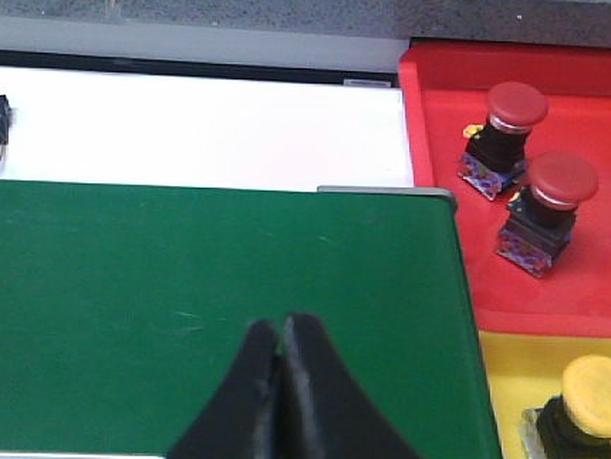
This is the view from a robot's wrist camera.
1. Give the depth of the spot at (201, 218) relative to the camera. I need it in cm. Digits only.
37.3
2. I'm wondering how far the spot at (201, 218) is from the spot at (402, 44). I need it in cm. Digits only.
23.9
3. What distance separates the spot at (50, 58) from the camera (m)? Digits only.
0.545
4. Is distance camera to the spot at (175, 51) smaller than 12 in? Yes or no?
No
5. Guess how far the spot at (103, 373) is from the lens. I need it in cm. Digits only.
31.6
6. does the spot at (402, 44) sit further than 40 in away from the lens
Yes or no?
No
